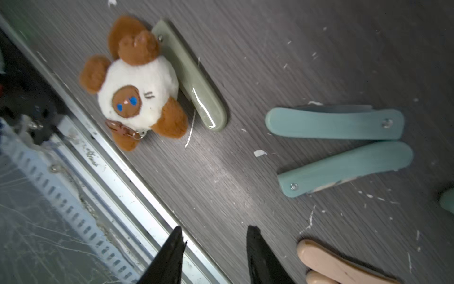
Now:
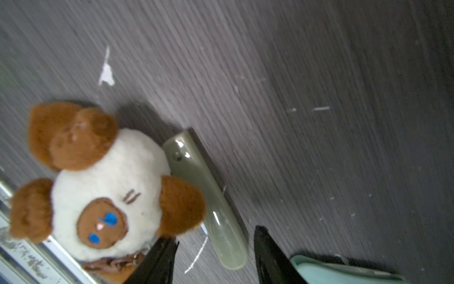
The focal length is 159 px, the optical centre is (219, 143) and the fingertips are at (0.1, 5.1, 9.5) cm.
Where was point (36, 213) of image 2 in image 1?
[96, 74]
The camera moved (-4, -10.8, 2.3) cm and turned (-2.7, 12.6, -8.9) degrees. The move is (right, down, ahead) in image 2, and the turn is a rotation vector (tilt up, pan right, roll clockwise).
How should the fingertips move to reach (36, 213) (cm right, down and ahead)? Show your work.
Match in image 1: (96, 74)
Lens distortion: small
Corrected for the turn = (96, 74) rotated by (2.7, -12.6, 8.9) degrees = (40, 21)
Shift in y = 21 - 213 = -192 px
Pixels from centre = 21 - 143 = -122 px
Depth = (focal length × move down - pixels from centre × move ahead) / shift = (159 × (-10.8) - (-122) × 2.3) / (-192) = (-1717.2 - (-280.6)) / (-192) = -1436.6 / (-192) = 7.5 cm
Right of the camera ≈ -8.7 cm
Down from the camera ≈ 3.1 cm
Offset = (right, down, depth) - fingertips = (-8.7, 3.1, 7.5) - (0.1, 5.1, 9.5) = (-8.8, -2.0, -2.0) cm
Between the fingers? no
